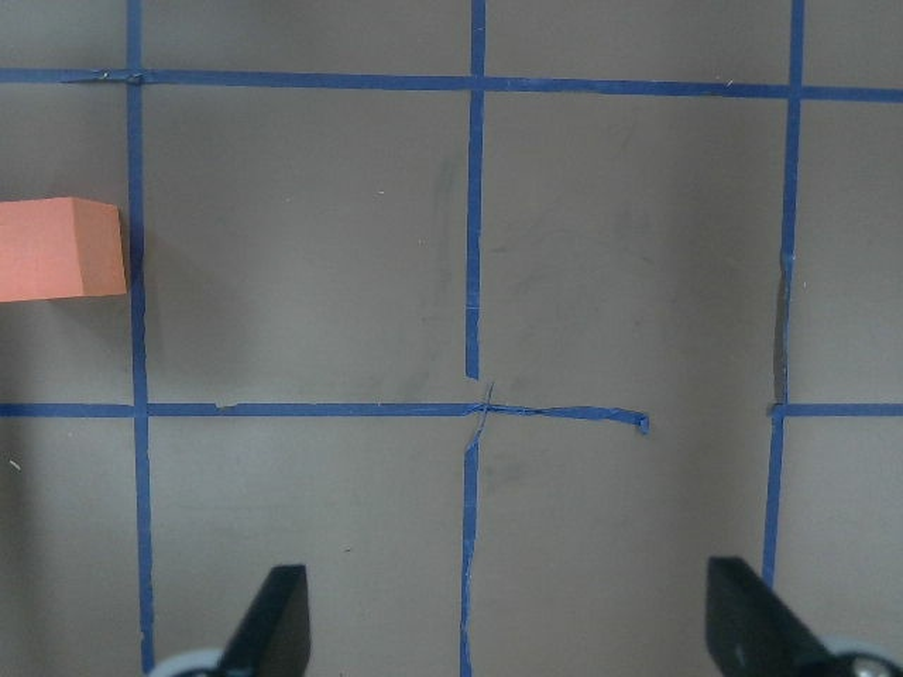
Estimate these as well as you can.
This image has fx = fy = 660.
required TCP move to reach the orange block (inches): left: 10 / up: 4 / forward: 10
